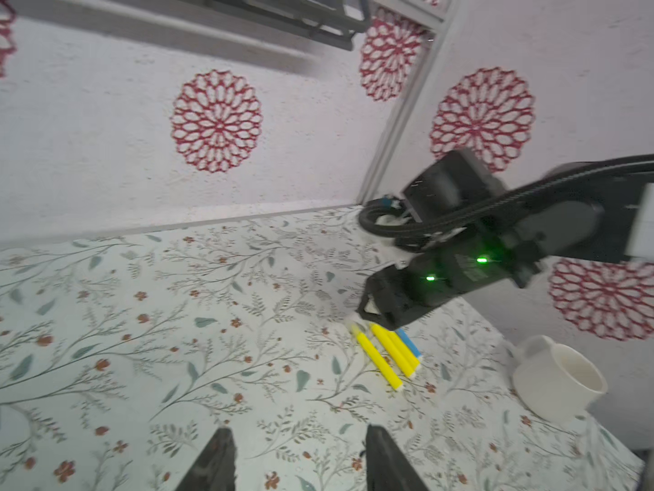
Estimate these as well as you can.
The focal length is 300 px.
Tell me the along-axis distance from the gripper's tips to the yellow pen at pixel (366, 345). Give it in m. 0.313
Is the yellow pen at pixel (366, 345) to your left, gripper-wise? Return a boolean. False
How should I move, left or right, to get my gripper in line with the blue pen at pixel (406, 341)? right
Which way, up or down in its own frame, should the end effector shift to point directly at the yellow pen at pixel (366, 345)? down
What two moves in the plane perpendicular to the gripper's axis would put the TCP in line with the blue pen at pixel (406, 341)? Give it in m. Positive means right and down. 0.161, 0.237
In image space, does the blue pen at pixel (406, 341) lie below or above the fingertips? Above
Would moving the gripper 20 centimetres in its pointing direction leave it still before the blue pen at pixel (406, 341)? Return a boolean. True
